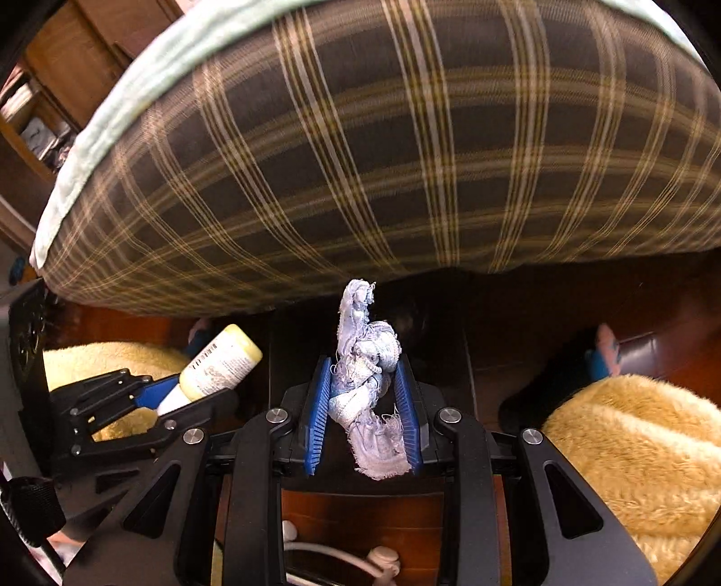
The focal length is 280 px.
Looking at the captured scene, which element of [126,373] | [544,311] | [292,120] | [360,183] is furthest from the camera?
[544,311]

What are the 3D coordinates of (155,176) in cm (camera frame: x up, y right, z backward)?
(6.2, -10.5, -10.5)

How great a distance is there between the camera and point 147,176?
0.104 meters

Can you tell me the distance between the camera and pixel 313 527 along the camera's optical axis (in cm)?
37.3

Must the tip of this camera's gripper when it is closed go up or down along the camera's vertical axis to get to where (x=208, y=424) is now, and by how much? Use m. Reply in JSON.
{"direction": "down", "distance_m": 0.033}

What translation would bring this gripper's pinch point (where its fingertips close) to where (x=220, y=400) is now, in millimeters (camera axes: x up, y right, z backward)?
(-22, -80, -6)

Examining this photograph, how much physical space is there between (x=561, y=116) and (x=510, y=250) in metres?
0.102

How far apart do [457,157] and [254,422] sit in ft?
0.389

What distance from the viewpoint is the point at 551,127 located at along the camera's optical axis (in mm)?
74

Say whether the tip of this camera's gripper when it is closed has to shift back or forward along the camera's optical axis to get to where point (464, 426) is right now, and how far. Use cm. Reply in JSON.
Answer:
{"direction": "back", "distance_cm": 5.9}

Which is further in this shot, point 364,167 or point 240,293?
point 240,293

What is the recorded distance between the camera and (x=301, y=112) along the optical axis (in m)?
0.084

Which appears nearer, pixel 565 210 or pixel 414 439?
pixel 414 439

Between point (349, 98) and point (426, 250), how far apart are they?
10.0 centimetres

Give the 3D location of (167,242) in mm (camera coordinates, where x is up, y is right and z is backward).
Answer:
(36, -126, -149)

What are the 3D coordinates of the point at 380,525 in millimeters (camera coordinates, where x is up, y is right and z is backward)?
(-387, 35, -352)

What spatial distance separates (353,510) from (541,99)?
542 mm

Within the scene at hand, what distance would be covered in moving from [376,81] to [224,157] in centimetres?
7.0

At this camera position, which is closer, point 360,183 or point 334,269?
point 360,183

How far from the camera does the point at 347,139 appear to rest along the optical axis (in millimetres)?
93

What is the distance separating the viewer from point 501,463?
2.43 inches

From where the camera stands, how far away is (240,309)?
0.977 feet

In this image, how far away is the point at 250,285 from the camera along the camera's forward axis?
211 millimetres

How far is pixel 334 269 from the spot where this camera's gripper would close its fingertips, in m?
0.080

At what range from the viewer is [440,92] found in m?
0.073

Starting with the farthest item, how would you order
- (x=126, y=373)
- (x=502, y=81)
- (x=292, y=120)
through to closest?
1. (x=126, y=373)
2. (x=292, y=120)
3. (x=502, y=81)

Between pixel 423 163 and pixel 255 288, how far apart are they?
0.170m
